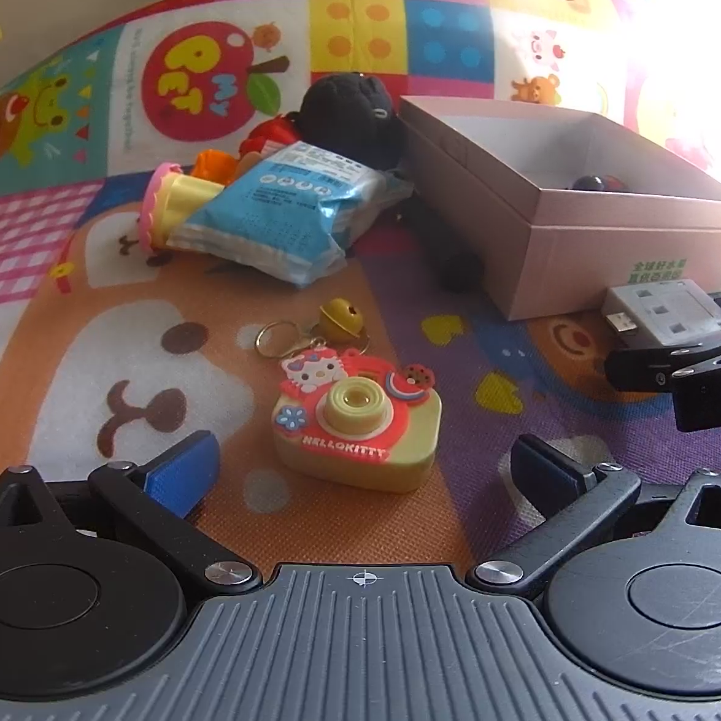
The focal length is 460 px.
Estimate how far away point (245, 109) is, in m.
0.386
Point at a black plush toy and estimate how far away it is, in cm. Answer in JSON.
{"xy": [346, 115], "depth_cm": 28.6}
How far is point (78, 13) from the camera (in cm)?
82.2
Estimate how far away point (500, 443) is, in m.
0.159
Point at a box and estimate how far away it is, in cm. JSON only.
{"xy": [496, 165], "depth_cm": 20.0}
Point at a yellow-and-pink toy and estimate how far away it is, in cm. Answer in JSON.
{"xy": [353, 417], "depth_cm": 13.5}
